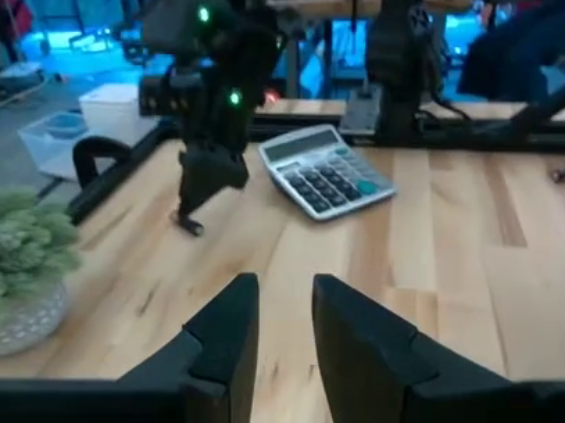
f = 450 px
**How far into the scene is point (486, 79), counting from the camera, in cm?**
263.8 cm.

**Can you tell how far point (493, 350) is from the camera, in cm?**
35.7 cm.

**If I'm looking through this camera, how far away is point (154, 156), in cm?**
68.8 cm.

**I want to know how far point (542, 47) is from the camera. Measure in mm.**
2294 mm.

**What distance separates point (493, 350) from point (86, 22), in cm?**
555.1 cm.

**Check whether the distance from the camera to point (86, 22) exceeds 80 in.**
Yes.

